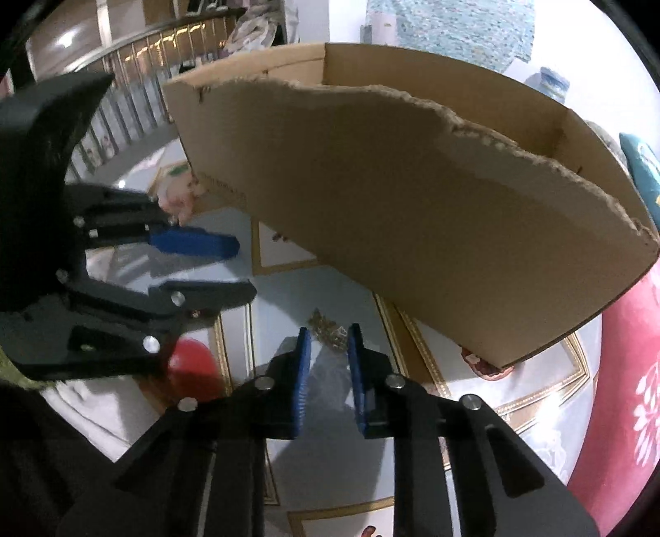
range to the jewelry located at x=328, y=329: 13.8 cm.
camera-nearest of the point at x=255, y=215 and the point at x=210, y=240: The point at x=210, y=240.
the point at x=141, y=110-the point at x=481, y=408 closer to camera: The point at x=481, y=408.
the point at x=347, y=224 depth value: 11.9 cm.
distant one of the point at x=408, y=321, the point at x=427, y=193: The point at x=408, y=321.
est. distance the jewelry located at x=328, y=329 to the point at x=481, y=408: 9.1 cm.
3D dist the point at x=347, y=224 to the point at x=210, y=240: 8.9 cm.
